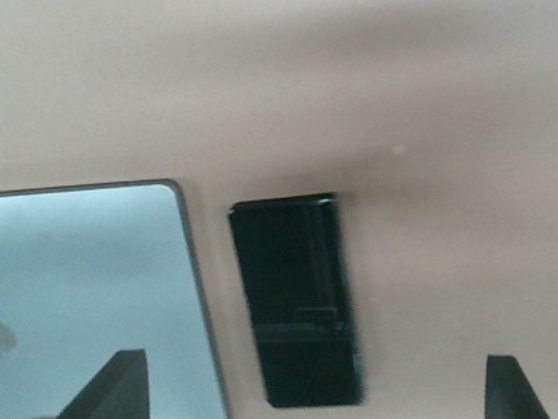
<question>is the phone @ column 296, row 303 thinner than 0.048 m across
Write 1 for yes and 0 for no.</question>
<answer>0</answer>
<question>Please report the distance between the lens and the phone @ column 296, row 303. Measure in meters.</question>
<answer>0.389 m</answer>
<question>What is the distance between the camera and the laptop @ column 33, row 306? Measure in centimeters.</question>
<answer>40.0 cm</answer>
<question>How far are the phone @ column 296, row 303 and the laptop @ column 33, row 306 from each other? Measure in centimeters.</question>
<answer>18.7 cm</answer>
